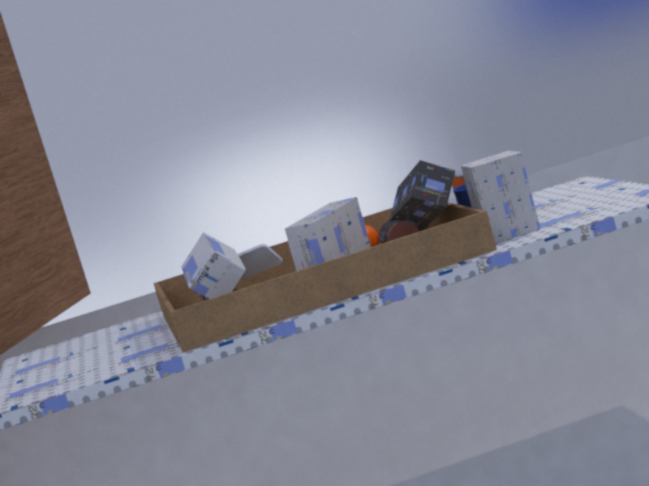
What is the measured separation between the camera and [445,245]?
230.0cm

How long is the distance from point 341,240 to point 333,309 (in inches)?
6.63

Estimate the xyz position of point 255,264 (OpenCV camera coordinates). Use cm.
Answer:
(-13.6, 4.2, 248.9)

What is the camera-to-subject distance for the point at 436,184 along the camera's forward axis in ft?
7.817

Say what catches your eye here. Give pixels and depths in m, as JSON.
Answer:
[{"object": "box", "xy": [423, 194], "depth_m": 2.374}]

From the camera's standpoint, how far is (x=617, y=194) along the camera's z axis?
2.518 m

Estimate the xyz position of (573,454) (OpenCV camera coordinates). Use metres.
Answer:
(0.567, 0.484, 2.894)

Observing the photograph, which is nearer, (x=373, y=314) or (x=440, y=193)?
(x=440, y=193)

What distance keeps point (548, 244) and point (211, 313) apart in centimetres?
62.6

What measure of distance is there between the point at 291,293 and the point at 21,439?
8.350ft

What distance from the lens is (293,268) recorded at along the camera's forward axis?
8.683 ft

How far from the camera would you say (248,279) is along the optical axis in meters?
2.629

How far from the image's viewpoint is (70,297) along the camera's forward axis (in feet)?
23.683

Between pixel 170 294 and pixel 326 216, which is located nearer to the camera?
pixel 326 216

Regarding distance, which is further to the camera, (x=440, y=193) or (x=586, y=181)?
(x=586, y=181)

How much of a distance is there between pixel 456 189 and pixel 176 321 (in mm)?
647

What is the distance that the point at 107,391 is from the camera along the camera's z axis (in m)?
2.193

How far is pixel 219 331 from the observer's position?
2.230 m
